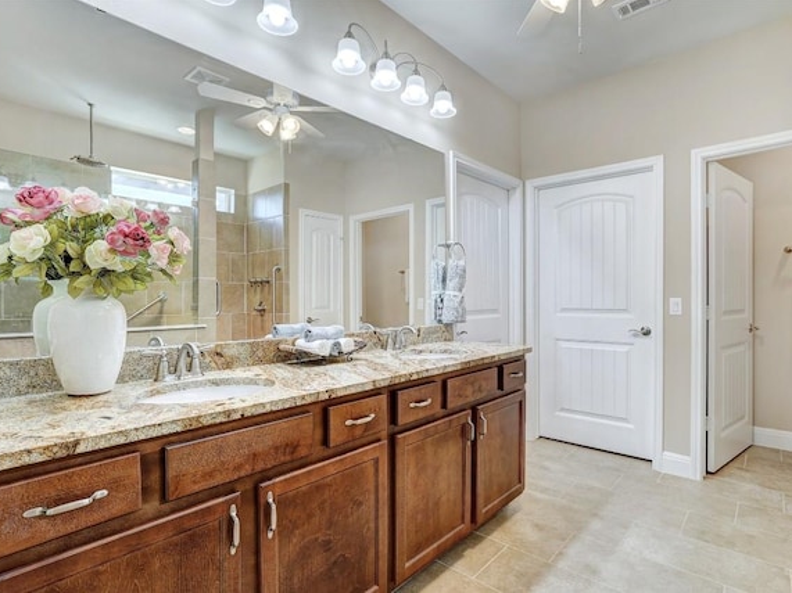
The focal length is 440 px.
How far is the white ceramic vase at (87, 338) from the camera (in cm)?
116.4
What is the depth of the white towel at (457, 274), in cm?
260.9
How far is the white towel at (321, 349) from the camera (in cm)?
171.8
